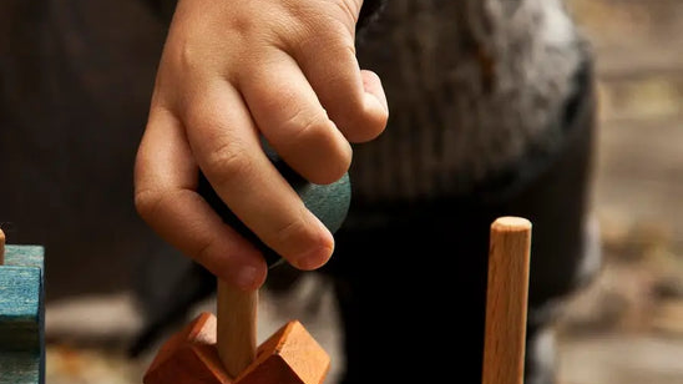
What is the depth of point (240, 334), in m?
1.680
